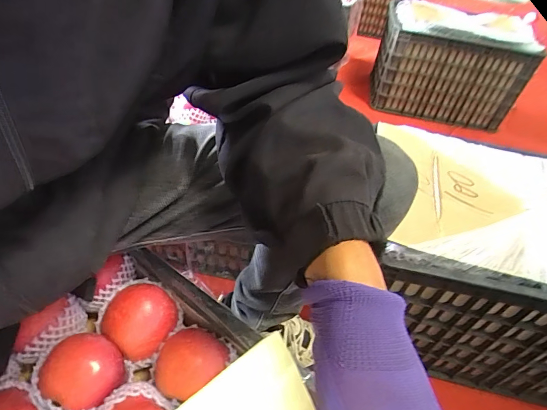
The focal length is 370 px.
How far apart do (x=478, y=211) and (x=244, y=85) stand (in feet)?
1.532

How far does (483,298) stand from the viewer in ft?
1.728

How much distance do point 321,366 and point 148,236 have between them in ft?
0.829

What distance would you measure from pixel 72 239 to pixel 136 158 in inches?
4.32

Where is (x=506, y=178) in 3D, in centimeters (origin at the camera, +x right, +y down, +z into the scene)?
(47.1, -5.2, 76.1)

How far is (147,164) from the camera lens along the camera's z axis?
382 mm

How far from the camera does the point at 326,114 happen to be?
0.286 m

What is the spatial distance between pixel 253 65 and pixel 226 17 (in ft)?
0.131

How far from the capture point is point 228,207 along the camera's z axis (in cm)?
37.5

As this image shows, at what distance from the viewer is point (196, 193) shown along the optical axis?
0.375 metres

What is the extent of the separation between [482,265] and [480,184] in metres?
0.164

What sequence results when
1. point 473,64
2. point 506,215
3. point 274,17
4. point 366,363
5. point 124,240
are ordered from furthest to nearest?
point 473,64
point 506,215
point 124,240
point 274,17
point 366,363

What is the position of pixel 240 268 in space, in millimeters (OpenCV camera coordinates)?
(-72, 136, 773)

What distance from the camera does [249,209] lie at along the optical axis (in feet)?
1.040

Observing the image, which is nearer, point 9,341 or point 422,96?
point 9,341

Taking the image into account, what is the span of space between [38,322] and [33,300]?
155 millimetres

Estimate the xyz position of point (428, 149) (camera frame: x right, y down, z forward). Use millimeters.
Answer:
(290, -105, 702)

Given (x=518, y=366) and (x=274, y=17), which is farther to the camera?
(x=518, y=366)

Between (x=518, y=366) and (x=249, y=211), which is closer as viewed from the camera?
(x=249, y=211)

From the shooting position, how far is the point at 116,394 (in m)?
0.369

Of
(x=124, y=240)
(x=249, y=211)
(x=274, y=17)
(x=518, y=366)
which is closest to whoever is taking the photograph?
(x=274, y=17)

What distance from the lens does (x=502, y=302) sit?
524 millimetres

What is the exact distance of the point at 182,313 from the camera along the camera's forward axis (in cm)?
47.2
